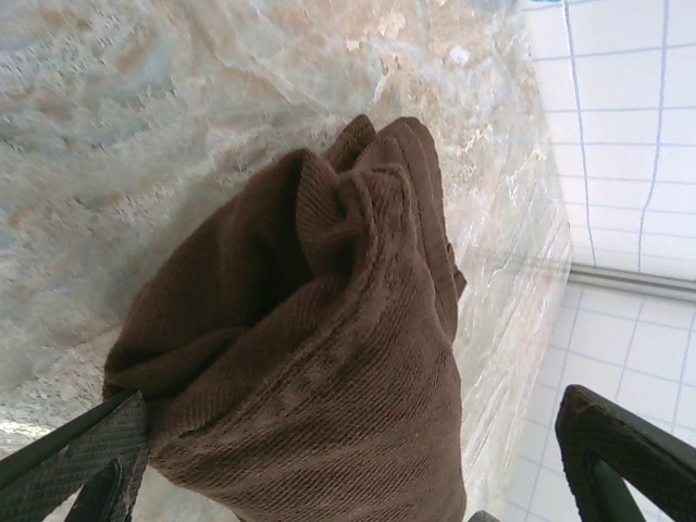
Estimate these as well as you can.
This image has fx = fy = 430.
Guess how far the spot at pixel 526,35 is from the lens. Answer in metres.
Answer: That's 0.414 metres.
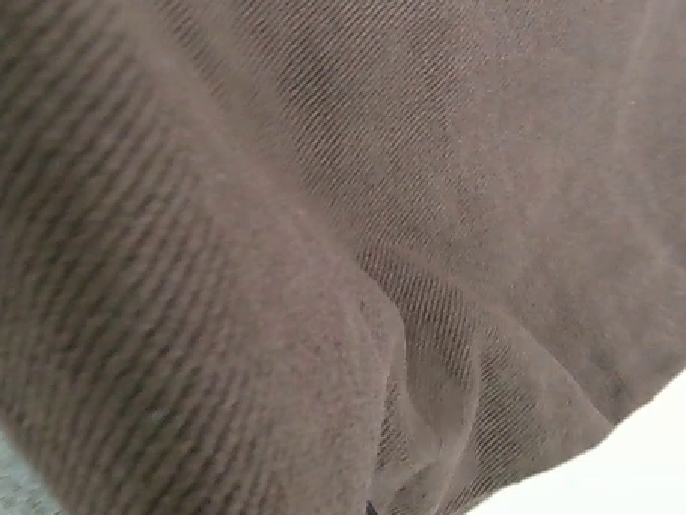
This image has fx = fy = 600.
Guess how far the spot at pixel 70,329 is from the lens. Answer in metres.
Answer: That's 0.061 metres.
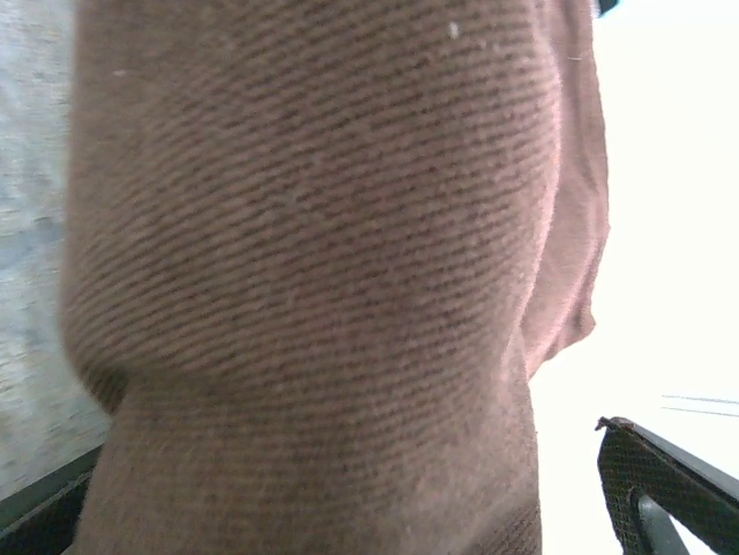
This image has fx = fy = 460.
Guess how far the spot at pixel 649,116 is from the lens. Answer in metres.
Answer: That's 0.516 metres.
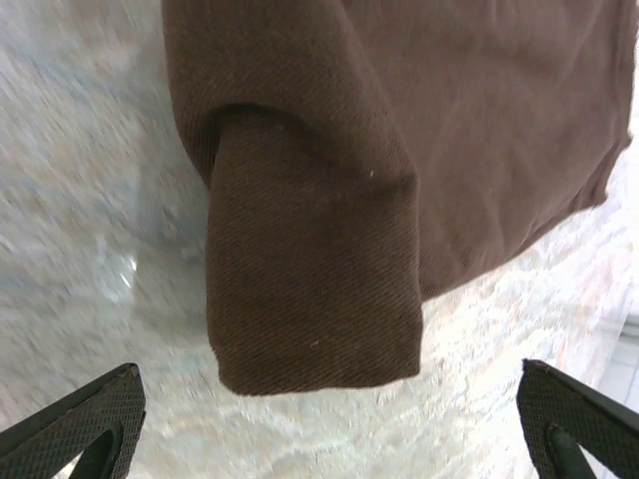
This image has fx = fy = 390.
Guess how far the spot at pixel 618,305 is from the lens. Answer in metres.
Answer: That's 0.587 metres.
